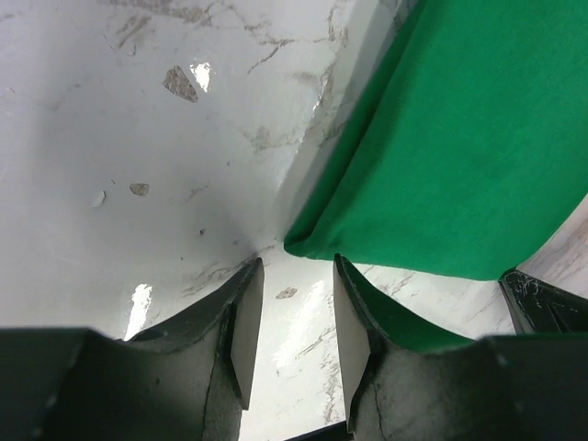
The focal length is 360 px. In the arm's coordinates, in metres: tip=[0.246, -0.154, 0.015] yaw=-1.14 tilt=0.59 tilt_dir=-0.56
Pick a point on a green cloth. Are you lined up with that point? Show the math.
Green cloth: pixel (456, 170)
Spot straight below the gripper: (285, 256)
Gap right in the picture: about 0.085 m
Gap up in the picture: about 0.026 m
Picture right, in the arm's axes = (cos(yaw), sin(yaw)) = (cos(-1.14), sin(-1.14)) = (0.418, -0.909)
Picture up, in the arm's axes = (-sin(yaw), cos(yaw)) = (0.909, 0.418)
Move = gap right * picture right + gap up * picture up = 0.085 * (0.418, -0.909) + 0.026 * (0.909, 0.418) = (0.059, -0.066) m
New position = tip + move = (0.246, -0.154) + (0.059, -0.066) = (0.305, -0.220) m
Distance to move = sqrt(0.059^2 + (-0.066)^2) = 0.089 m
Lined up (within 0.02 m)? 0.089 >= 0.02, so no
